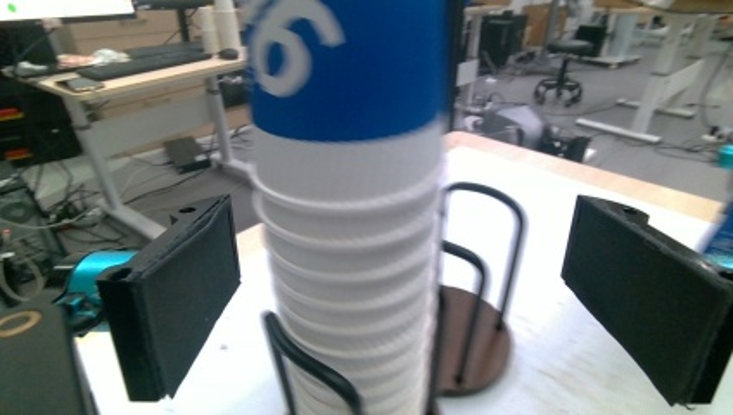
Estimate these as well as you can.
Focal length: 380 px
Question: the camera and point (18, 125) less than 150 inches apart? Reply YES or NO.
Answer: YES.

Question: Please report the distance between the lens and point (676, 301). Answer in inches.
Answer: 2.5 inches.

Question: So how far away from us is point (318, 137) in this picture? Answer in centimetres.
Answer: 11.1 centimetres.

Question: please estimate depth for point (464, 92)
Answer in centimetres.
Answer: 282.9 centimetres.

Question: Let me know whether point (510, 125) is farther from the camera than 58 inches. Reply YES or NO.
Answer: YES.

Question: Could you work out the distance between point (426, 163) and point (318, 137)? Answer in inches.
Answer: 1.5 inches.

